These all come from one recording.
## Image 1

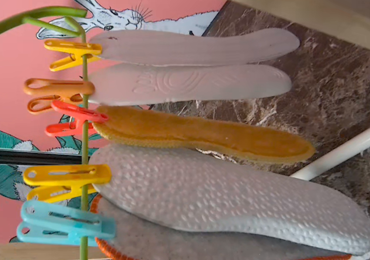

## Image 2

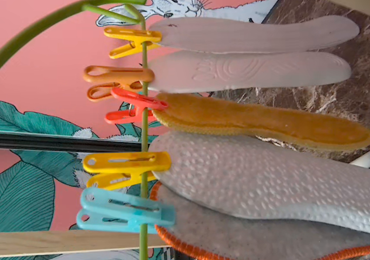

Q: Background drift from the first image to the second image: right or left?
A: right
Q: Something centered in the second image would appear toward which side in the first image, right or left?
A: left
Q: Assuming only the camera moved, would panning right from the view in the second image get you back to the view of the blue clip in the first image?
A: yes
